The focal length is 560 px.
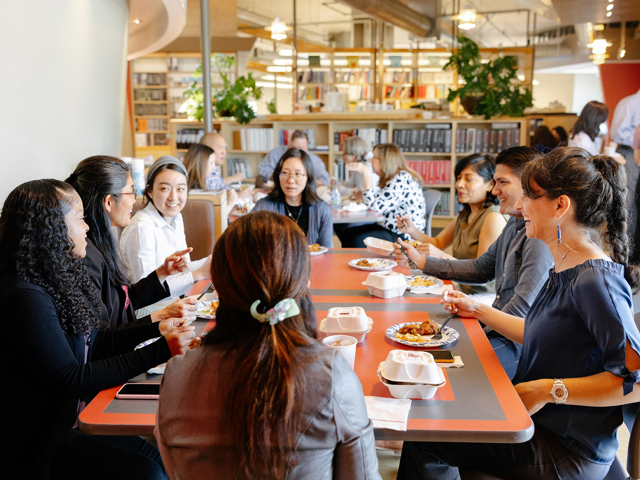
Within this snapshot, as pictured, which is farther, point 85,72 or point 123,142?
point 123,142

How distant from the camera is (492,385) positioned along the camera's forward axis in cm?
142

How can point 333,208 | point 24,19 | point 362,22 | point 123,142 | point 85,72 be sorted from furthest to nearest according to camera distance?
point 362,22 > point 123,142 > point 333,208 > point 85,72 > point 24,19

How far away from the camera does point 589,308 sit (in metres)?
1.38

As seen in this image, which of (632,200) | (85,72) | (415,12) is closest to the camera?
(632,200)

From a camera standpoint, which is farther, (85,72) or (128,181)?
(85,72)

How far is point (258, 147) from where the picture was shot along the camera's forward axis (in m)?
7.73

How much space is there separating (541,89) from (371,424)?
20.1 m

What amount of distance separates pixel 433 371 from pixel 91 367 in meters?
0.87

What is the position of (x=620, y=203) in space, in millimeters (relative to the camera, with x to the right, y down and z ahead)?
(825, -99, 1537)

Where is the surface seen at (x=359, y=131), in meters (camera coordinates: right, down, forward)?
(0.53, -1.47, 7.55)

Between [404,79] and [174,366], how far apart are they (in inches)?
462

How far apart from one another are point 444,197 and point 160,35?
426 centimetres

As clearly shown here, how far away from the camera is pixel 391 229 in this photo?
467 centimetres

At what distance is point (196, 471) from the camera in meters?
0.98

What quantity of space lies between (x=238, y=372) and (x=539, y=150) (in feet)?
6.36

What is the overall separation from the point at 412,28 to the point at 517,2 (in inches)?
70.0

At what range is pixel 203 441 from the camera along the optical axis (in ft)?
3.14

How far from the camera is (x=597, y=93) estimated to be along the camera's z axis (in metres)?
18.6

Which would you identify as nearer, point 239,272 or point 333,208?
point 239,272

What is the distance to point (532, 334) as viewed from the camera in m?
1.59

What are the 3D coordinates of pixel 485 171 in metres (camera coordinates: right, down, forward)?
(0.89, -0.37, 2.99)

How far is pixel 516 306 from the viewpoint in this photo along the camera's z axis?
200 cm
